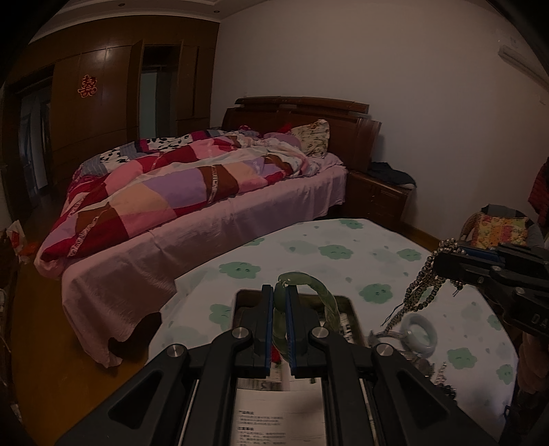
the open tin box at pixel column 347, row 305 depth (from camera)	10.0 in.
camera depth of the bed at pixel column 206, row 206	33.0 in.
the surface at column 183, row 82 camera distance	89.7 in.
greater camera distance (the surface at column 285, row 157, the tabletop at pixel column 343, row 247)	The surface at column 285, row 157.
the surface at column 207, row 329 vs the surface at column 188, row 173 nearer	The surface at column 207, row 329.
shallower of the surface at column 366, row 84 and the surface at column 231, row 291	The surface at column 231, row 291.
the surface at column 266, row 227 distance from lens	41.2 in.
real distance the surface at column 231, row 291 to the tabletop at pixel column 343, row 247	9.5 in.
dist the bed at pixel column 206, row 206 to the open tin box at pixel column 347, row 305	28.8 in.
